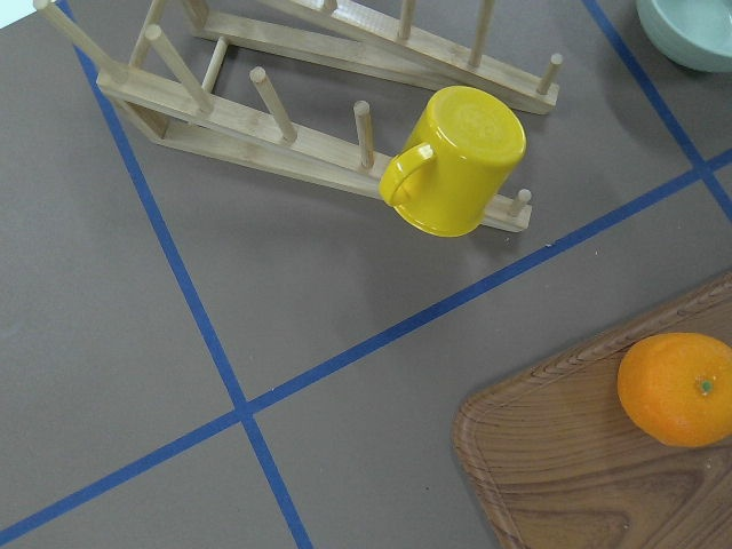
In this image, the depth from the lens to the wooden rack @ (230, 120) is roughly 35.7 centimeters.
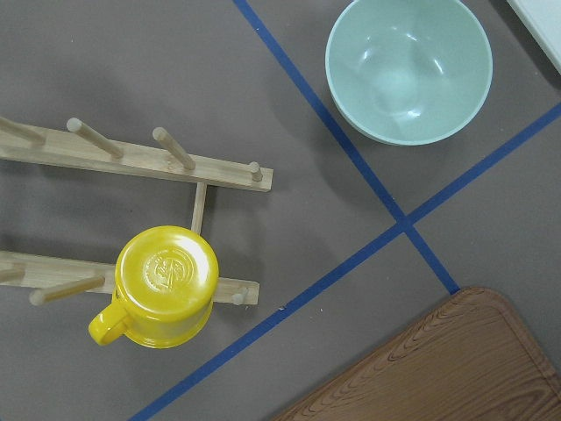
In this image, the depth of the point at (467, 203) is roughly 37.4 centimeters.
